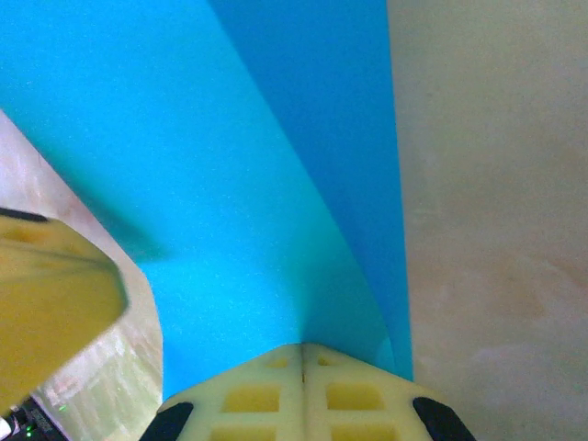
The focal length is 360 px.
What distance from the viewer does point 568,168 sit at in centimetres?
4.9

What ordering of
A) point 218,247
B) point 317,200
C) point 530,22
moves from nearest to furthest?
1. point 530,22
2. point 317,200
3. point 218,247

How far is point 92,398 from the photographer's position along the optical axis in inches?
9.71

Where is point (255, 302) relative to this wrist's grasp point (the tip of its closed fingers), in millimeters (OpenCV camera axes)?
(-13, -14, 4)

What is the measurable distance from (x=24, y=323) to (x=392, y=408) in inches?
2.94

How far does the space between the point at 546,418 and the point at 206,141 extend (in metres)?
0.088

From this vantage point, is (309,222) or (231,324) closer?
(309,222)

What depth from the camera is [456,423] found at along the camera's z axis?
0.186 feet

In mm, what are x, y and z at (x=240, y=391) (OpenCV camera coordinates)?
(-11, 34, 71)

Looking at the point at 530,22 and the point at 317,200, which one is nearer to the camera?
the point at 530,22

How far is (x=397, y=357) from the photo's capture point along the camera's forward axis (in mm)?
77

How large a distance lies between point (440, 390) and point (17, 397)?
3.47 inches

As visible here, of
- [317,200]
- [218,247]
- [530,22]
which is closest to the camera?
[530,22]

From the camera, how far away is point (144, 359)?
16.5 cm

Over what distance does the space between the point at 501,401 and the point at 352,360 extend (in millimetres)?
29

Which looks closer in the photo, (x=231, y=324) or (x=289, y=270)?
(x=289, y=270)

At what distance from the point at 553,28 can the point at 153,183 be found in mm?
105

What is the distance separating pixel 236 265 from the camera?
0.096m

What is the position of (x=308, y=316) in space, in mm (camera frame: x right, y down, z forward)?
(3, 23, 87)

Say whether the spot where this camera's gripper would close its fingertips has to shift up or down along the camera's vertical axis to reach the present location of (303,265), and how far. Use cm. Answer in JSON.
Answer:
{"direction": "up", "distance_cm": 2.7}

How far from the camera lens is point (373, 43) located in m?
0.058

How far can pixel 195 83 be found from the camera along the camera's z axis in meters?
0.082

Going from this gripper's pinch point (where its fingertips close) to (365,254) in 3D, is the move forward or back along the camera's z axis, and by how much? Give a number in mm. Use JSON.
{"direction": "back", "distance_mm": 22}

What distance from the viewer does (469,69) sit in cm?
5.3

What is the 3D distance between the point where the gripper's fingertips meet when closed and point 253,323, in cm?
1.8

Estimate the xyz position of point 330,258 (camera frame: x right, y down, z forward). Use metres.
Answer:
(0.007, 0.008, 0.076)
